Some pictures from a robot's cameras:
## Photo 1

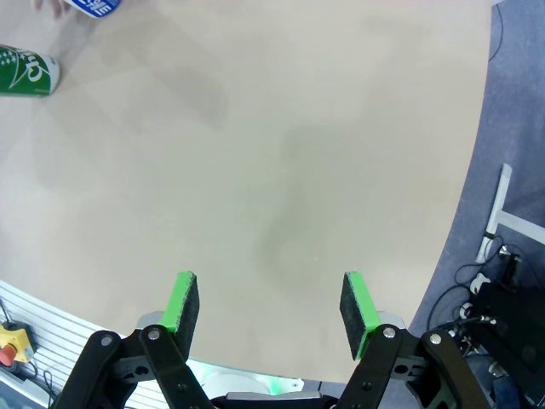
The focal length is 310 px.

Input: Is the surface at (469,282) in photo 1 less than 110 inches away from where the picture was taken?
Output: Yes.
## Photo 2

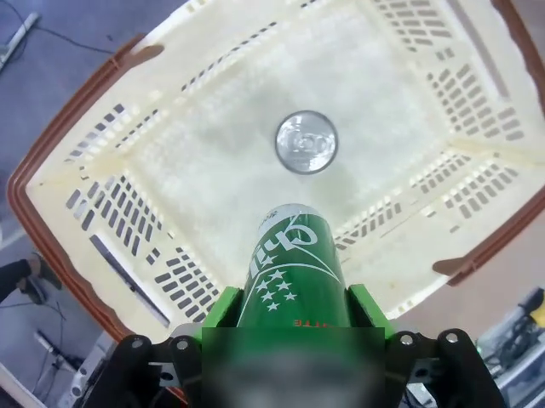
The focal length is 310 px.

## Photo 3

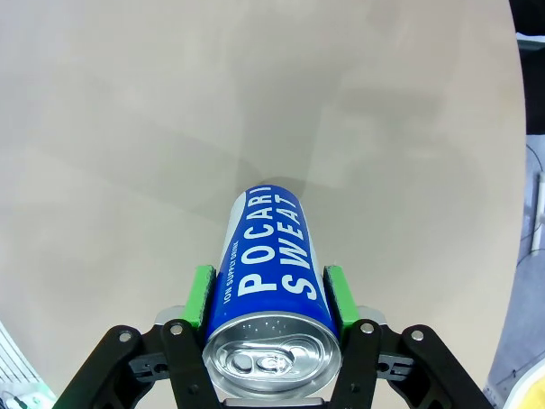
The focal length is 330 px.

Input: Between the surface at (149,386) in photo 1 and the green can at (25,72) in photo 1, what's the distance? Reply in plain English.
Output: The surface at (149,386) in photo 1 and the green can at (25,72) in photo 1 are 22.5 inches apart.
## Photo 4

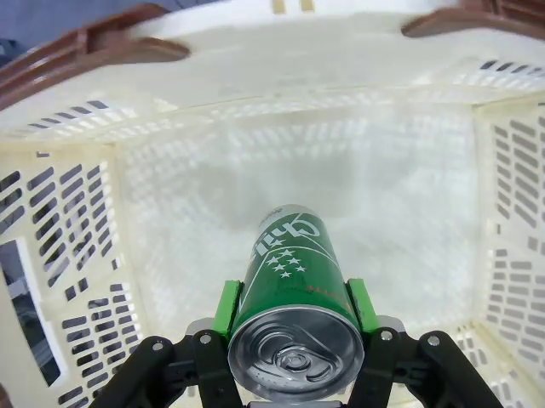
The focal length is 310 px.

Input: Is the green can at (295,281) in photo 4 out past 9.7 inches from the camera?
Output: No.
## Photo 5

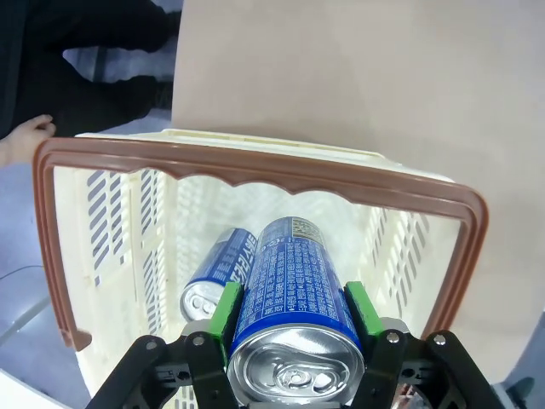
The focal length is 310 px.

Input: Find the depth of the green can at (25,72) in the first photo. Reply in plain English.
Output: The range from the camera to the green can at (25,72) in the first photo is 8.1 inches.
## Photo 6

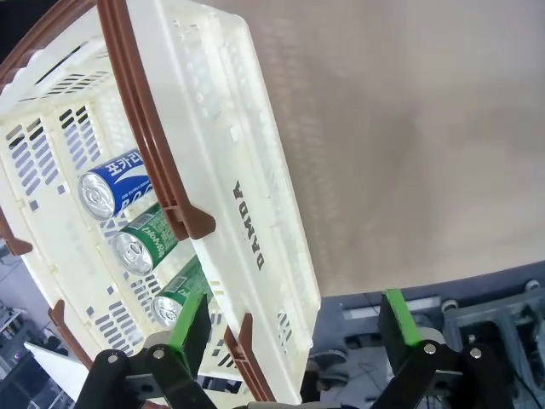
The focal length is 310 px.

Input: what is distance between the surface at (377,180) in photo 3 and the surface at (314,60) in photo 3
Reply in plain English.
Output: The real-world distance between the surface at (377,180) in photo 3 and the surface at (314,60) in photo 3 is approximately 4.2 inches.
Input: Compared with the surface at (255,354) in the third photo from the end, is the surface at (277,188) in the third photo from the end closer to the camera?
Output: No.
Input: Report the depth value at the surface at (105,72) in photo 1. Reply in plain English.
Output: Measured from the camera, the surface at (105,72) in photo 1 is 11.0 inches away.
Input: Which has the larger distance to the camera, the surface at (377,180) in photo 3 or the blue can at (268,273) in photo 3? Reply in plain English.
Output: Comparing how far the surface at (377,180) in photo 3 and the blue can at (268,273) in photo 3 are from the camera, the farther is the surface at (377,180) in photo 3.
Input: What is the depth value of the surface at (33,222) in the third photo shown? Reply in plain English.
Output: The camera sees the surface at (33,222) in the third photo shown at a depth of 8.8 inches.
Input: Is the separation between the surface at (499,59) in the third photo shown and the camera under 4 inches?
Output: No.
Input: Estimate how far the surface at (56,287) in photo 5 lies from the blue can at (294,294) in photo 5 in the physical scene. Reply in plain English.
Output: From the blue can at (294,294) in photo 5 to the surface at (56,287) in photo 5 it is 6.4 inches.
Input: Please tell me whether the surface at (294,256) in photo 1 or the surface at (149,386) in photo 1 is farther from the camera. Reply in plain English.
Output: Seen from the camera, of the surface at (294,256) in photo 1 and the surface at (149,386) in photo 1 the further one is the surface at (149,386) in photo 1.
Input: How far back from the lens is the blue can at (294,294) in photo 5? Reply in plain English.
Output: The blue can at (294,294) in photo 5 lies at roughly 4.4 inches from the camera.
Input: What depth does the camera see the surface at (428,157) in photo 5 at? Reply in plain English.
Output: The z-distance from the camera to the surface at (428,157) in photo 5 is 12.4 inches.
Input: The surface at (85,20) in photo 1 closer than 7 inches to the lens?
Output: No.
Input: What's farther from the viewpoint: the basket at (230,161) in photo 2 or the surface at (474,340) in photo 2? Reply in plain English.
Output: As for the basket at (230,161) in photo 2 and the surface at (474,340) in photo 2, the farther away is the surface at (474,340) in photo 2.
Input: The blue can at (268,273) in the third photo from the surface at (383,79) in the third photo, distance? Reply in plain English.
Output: The estimated distance from the surface at (383,79) in the third photo to the blue can at (268,273) in the third photo is 7.4 inches.
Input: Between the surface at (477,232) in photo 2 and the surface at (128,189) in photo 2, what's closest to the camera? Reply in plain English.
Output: Of the surface at (128,189) in photo 2 and the surface at (477,232) in photo 2, the one nearer the lens is the surface at (477,232) in photo 2.
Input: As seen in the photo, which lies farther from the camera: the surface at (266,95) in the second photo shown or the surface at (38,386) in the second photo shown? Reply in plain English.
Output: Of the surface at (266,95) in the second photo shown and the surface at (38,386) in the second photo shown, the one farther from the camera is the surface at (38,386) in the second photo shown.
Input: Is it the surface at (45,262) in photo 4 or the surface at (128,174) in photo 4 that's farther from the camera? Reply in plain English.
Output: When the surface at (45,262) in photo 4 and the surface at (128,174) in photo 4 are compared by camera distance, the farther is the surface at (128,174) in photo 4.
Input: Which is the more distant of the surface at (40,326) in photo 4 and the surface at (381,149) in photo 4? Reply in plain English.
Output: Comparing how far the surface at (40,326) in photo 4 and the surface at (381,149) in photo 4 are from the camera, the farther is the surface at (381,149) in photo 4.
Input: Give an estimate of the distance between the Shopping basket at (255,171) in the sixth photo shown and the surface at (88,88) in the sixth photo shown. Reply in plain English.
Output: Straight-line distance, the Shopping basket at (255,171) in the sixth photo shown to the surface at (88,88) in the sixth photo shown: 10.1 inches.
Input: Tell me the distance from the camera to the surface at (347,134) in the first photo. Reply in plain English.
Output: The surface at (347,134) in the first photo lies at roughly 12.0 inches from the camera.
